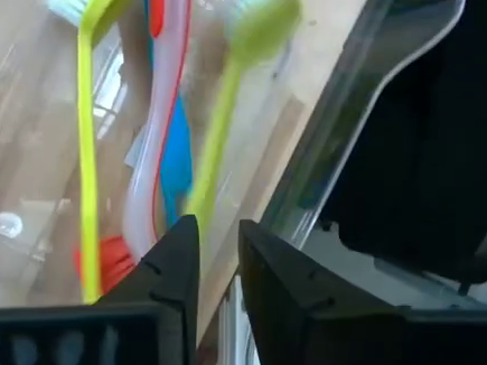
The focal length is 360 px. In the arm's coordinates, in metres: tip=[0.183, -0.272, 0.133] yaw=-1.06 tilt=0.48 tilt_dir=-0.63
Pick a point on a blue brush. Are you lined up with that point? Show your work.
Blue brush: at (176, 165)
Spot straight below the gripper: (137, 183)
Gap right in the image ≈ 0.025 m
Gap up in the image ≈ 0.006 m
Image right, in the arm's axes = (cos(yaw), sin(yaw)) = (cos(-1.06), sin(-1.06)) = (0.489, -0.872)
Image up, in the arm's axes = (-sin(yaw), cos(yaw)) = (0.872, 0.489)
Move = gap right × image right + gap up × image up = 0.025 × (0.489, -0.872) + 0.006 × (0.872, 0.489) = (0.017, -0.019) m
Goal = tip + move = (0.183, -0.272) + (0.017, -0.019) = (0.200, -0.291) m
Distance to move = √(0.017² + (-0.019)²) = 0.025 m
Lined up (within 0.02 m)? 0.025 ≥ 0.02, so no
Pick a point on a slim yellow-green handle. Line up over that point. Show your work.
Slim yellow-green handle: at (203, 196)
Spot straight below the gripper: (137, 183)
Gap right in the image ≈ 0.045 m
Gap up in the image ≈ -0.015 m
Image right, in the arm's axes = (cos(yaw), sin(yaw)) = (cos(-1.06), sin(-1.06)) = (0.489, -0.872)
Image up, in the arm's axes = (-sin(yaw), cos(yaw)) = (0.872, 0.489)
Move = gap right × image right + gap up × image up = 0.045 × (0.489, -0.872) + (-0.015) × (0.872, 0.489) = (0.009, -0.047) m
Goal = tip + move = (0.183, -0.272) + (0.009, -0.047) = (0.192, -0.319) m
Distance to move = √(0.009² + (-0.047)²) = 0.048 m
Lined up already (within 0.02 m)? 0.048 ≥ 0.02, so no
